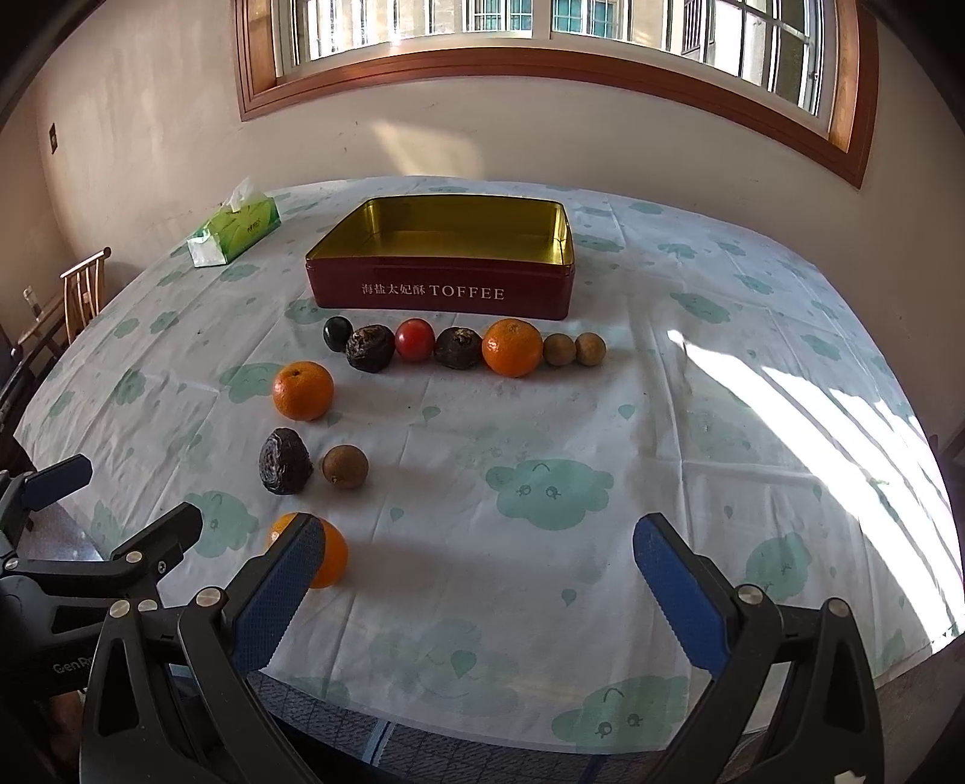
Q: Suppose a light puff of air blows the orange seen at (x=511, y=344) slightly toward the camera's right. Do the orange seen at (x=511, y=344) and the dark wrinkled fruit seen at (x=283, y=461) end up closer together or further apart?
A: further apart
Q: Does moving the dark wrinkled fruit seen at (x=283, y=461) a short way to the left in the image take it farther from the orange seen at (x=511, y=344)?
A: yes
